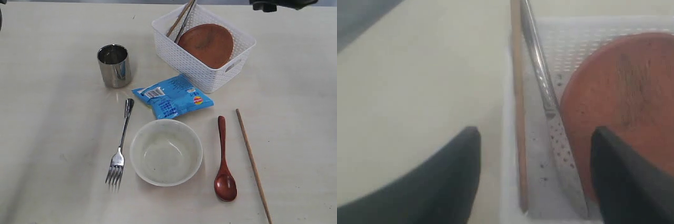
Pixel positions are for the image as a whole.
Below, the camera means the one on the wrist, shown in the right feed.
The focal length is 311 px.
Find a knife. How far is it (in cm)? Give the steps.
Pixel: (543, 86)
Edge pixels: (520, 6), (579, 215)
Apparent size = √((579 − 520)² + (215 − 6)²) = 217 px
True size ≈ 17.4 cm
Distance from the camera = focal length × true size ÷ apparent size = 311 × 17.4 ÷ 217 = 24.9 cm
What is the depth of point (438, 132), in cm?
28.1
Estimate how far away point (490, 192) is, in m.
0.264
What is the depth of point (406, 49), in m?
0.310
